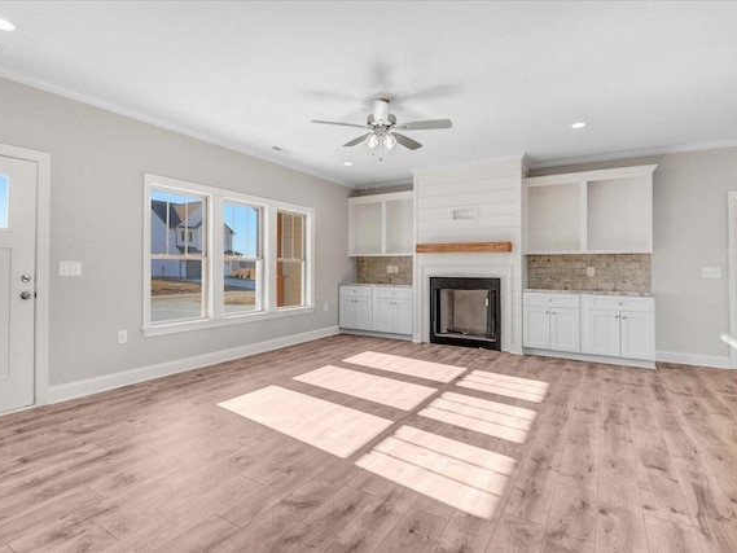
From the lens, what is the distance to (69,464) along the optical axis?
2.28m

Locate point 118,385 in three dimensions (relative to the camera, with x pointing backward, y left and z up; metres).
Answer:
(-3.76, 2.45, -1.06)

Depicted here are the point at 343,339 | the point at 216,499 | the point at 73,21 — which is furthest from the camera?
the point at 343,339

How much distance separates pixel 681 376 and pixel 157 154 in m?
6.20

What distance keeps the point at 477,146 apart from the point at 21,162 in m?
4.70

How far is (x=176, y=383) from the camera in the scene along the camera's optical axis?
392 centimetres

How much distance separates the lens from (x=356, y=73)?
123 inches

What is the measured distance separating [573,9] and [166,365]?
15.3 feet

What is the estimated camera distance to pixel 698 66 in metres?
3.10

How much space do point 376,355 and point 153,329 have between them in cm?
272

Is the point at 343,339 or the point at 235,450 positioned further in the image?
the point at 343,339

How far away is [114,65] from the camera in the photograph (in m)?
2.96

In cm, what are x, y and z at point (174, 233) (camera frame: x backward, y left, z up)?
(-443, 224, 49)

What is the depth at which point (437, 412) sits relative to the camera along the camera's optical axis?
322 cm

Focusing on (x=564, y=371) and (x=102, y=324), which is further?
(x=564, y=371)

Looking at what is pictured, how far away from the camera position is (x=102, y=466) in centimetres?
226

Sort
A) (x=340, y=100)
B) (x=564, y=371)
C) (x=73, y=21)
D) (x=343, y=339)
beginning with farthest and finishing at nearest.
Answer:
(x=343, y=339) > (x=564, y=371) > (x=340, y=100) > (x=73, y=21)

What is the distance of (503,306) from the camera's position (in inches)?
220

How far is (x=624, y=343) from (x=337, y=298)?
4248 mm

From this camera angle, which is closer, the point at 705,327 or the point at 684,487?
the point at 684,487

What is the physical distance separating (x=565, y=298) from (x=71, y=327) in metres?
5.49

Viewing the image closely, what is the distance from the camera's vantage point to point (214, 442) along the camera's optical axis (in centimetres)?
262

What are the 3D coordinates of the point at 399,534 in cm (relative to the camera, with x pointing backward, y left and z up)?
(-174, -14, -114)
